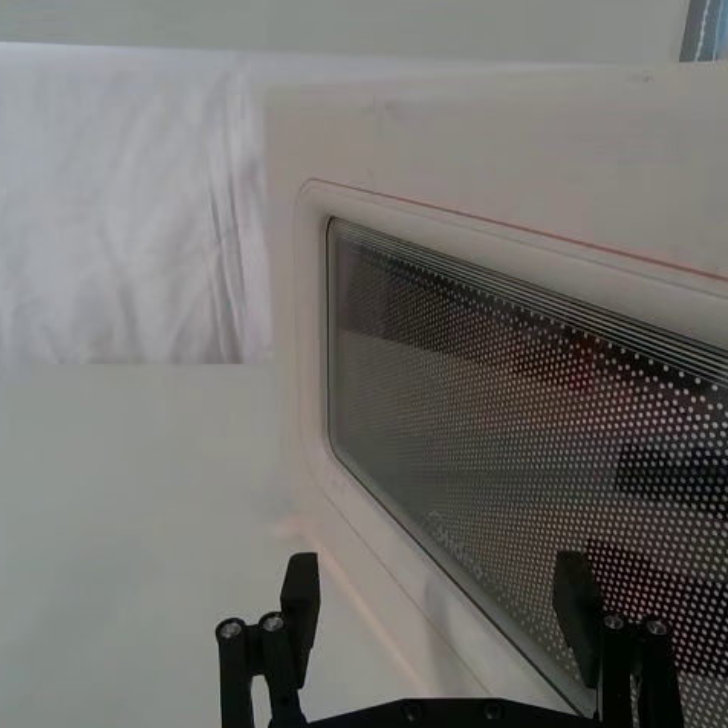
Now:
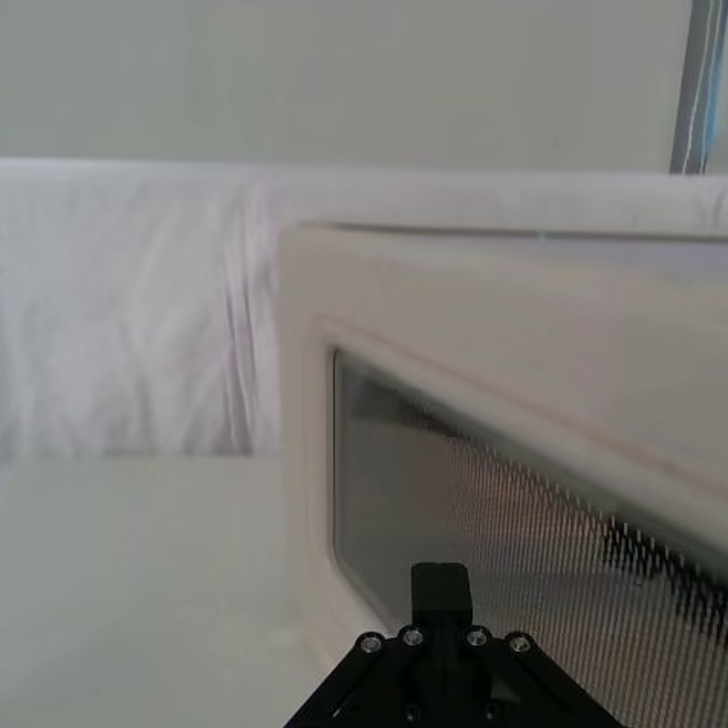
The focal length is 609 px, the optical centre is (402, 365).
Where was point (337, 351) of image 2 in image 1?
[331, 218]
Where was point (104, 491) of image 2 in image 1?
[91, 396]
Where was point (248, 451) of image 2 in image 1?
[238, 360]
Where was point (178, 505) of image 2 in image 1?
[167, 409]
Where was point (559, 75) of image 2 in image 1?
out of view
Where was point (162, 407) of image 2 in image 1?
[148, 315]
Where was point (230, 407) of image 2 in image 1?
[218, 315]
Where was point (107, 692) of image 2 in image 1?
[99, 581]
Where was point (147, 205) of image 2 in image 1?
[122, 96]
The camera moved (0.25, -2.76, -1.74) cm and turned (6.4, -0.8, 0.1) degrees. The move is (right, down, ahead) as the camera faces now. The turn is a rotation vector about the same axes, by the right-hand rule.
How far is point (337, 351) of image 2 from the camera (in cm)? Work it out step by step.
Match in image 1: (331, 218)
Lens distortion: small
With the camera's turn undone = (331, 218) rotated by (-6.4, 0.8, -0.1) degrees = (341, 289)
Parallax in y = 289 - 351 = -62 px
Pixels from centre = 289 - 365 = -76 px
Depth = (focal length × move down - pixels from centre × move ahead) / parallax = (609 × (-2.76) - (-76) × (-1.74)) / (-62) = (-1680.84 - 132.24) / (-62) = -1813.08 / (-62) = 29.2 cm
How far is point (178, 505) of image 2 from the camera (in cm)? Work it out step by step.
Match in image 1: (167, 409)
Lens distortion: small
With the camera's turn undone = (167, 409) rotated by (-6.4, 0.8, -0.1) degrees = (174, 478)
Parallax in y = 478 - 505 = -27 px
Pixels from centre = 478 - 365 = 113 px
Depth = (focal length × move down - pixels from centre × move ahead) / parallax = (609 × (-2.76) - 113 × (-1.74)) / (-27) = (-1680.84 - (-196.62)) / (-27) = -1484.22 / (-27) = 55.0 cm
